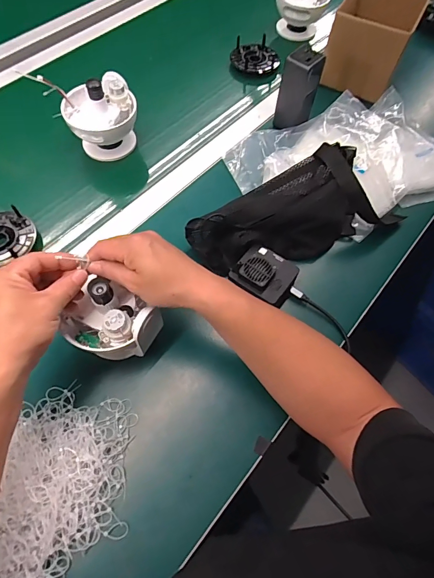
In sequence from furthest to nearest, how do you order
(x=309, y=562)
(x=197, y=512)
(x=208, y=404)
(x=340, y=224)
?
(x=340, y=224)
(x=208, y=404)
(x=197, y=512)
(x=309, y=562)

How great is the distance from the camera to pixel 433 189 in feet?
1.90

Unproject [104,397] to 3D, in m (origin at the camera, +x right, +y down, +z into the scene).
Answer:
(-0.138, 0.133, 0.445)

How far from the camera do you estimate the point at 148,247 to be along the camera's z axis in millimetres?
362

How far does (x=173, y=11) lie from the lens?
809mm

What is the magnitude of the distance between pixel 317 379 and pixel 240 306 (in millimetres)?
106

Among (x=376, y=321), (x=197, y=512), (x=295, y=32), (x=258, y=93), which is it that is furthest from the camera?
(x=376, y=321)

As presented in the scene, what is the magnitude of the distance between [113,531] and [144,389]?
0.15 m

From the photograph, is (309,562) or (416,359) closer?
(309,562)

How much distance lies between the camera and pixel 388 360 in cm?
114.5

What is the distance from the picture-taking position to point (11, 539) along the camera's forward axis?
35.6 centimetres

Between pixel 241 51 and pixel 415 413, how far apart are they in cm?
116.6

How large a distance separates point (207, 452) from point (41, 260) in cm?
28.0

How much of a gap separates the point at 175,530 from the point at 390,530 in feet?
0.75

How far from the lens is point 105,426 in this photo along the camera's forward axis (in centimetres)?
42.4

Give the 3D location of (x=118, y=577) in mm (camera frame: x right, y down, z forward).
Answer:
(-99, 292, 367)

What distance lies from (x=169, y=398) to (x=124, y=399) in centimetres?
5.4

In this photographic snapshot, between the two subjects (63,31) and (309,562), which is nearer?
(309,562)

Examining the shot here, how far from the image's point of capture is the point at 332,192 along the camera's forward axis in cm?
50.0

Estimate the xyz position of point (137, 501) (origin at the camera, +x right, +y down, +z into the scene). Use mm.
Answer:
(-87, 233, 397)

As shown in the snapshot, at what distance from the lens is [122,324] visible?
39.0 cm

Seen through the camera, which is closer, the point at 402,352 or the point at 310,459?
the point at 310,459

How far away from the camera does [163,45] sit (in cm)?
79.8
